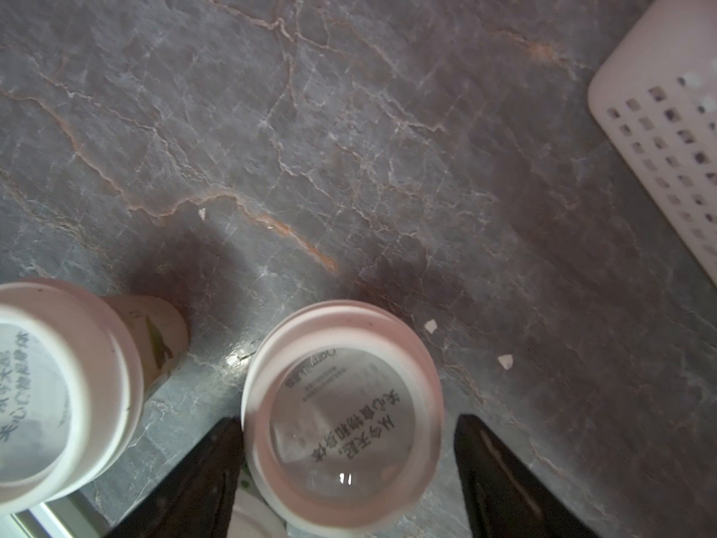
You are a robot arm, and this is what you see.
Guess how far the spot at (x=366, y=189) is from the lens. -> approx. 17.4 cm
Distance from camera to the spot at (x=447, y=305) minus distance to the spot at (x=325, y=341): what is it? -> approx. 8.6 cm
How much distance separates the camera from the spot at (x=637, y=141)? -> approx. 15.9 cm
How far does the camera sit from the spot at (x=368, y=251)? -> approx. 17.5 cm
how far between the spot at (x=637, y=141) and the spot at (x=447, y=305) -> approx. 12.2 cm
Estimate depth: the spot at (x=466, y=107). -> approx. 17.7 cm
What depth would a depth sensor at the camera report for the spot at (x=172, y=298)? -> approx. 16.8 cm
